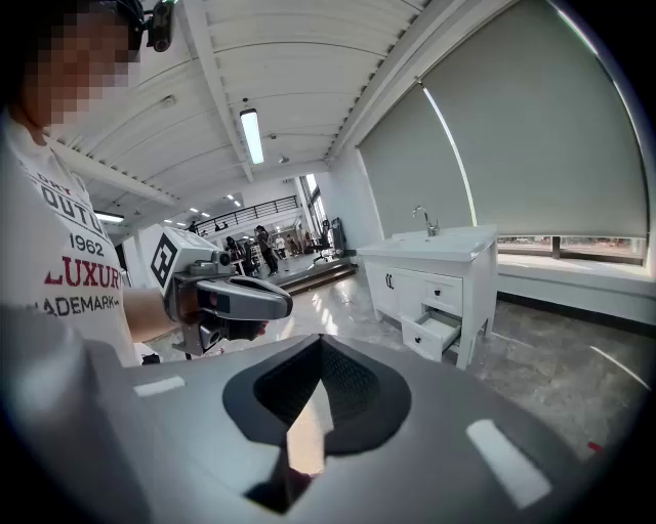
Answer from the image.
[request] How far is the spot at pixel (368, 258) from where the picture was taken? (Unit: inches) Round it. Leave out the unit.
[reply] 57
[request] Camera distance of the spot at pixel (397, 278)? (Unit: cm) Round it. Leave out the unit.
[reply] 113
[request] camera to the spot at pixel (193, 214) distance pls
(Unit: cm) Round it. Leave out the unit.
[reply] 367
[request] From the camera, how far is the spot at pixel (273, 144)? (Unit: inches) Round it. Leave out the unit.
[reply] 99
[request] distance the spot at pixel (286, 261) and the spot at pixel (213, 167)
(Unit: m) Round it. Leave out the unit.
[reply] 3.09
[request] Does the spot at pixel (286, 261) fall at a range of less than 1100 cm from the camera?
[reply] Yes.
